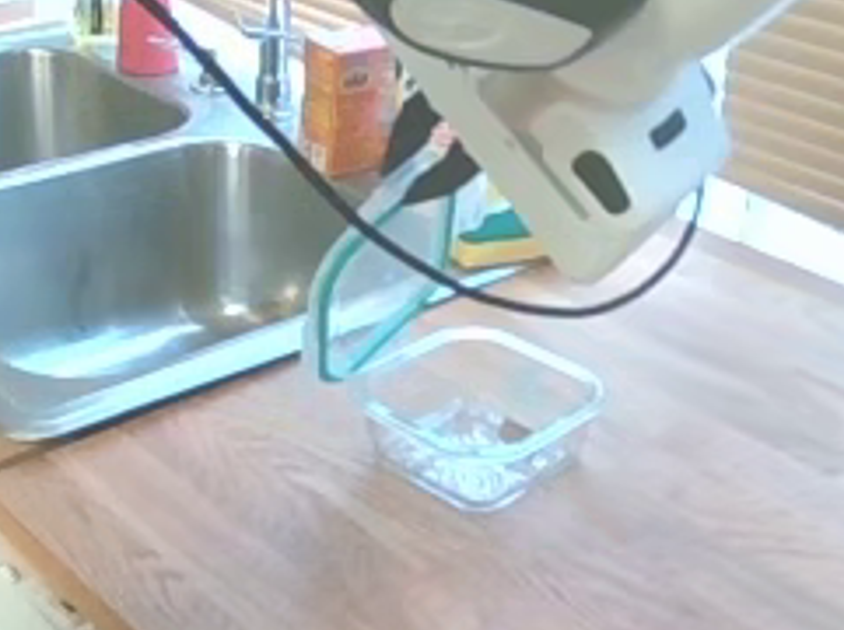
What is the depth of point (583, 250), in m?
0.640
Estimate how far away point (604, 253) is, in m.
0.621
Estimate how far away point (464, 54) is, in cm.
49.2
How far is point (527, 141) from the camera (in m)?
0.628
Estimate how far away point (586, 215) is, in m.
0.628
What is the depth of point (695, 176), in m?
0.592
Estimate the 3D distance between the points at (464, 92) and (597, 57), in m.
0.118
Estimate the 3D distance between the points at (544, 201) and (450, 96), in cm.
6.6
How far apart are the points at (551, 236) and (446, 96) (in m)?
0.081
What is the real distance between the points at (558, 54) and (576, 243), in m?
0.162
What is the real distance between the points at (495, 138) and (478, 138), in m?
0.012
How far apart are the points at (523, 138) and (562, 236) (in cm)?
5.0
